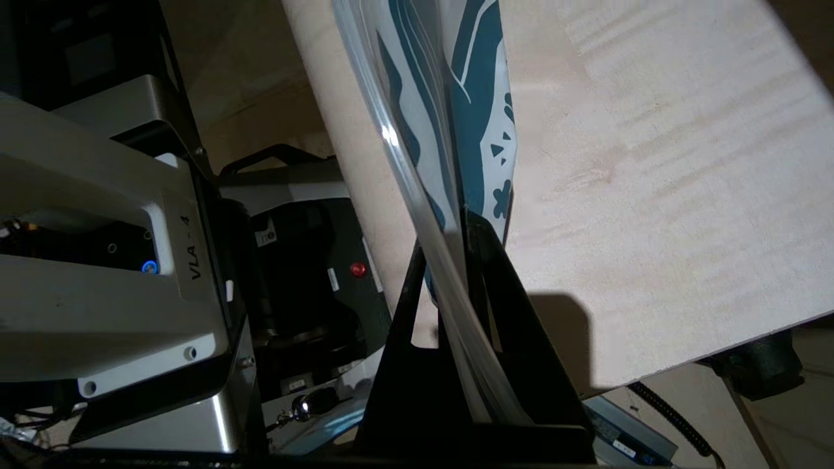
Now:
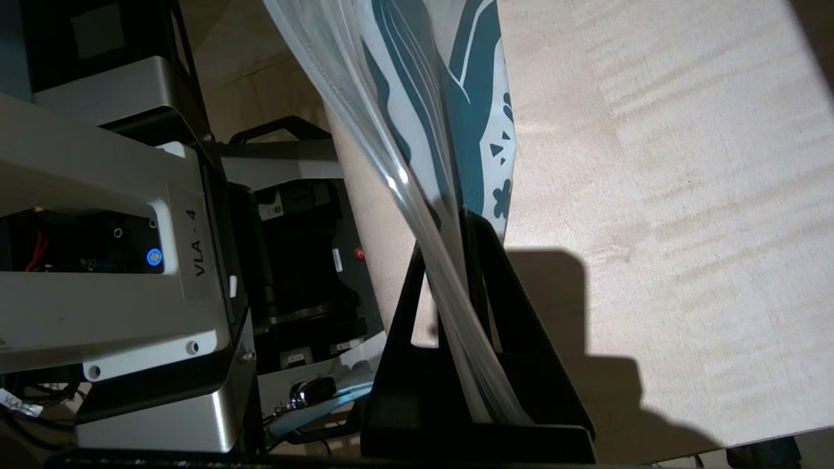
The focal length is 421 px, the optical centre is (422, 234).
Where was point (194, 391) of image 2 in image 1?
[194, 398]
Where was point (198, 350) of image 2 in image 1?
[196, 356]
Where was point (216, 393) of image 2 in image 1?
[216, 397]
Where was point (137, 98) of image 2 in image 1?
[129, 114]
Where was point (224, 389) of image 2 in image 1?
[224, 392]
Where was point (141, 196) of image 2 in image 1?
[134, 198]
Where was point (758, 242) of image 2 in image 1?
[728, 151]
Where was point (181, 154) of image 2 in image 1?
[174, 164]
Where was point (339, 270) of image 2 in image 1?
[335, 288]
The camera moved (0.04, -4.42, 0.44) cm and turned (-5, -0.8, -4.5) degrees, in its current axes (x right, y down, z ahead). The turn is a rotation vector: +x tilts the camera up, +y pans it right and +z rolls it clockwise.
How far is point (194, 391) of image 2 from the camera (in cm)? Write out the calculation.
Match in image 1: (194, 398)
Lens distortion: small
With the camera's turn undone = (194, 398) rotated by (5, 0.8, 4.5) degrees = (197, 339)
Disparity in y = 339 - 391 = -52 px
Pixels from centre = 339 - 234 = 105 px
Depth = (focal length * move down - pixels from centre * move ahead) / disparity = (421 * (-4.42) - 105 * 0.44) / (-52) = (-1860.82 - 46.2) / (-52) = -1907.02 / (-52) = 36.7 cm
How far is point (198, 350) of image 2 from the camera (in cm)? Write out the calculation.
Match in image 1: (196, 356)
Lens distortion: small
With the camera's turn undone = (196, 356) rotated by (5, 0.8, 4.5) degrees = (201, 299)
Disparity in y = 299 - 350 = -51 px
Pixels from centre = 299 - 234 = 65 px
Depth = (focal length * move down - pixels from centre * move ahead) / disparity = (421 * (-4.42) - 65 * 0.44) / (-51) = (-1860.82 - 28.6) / (-51) = -1889.42 / (-51) = 37.0 cm
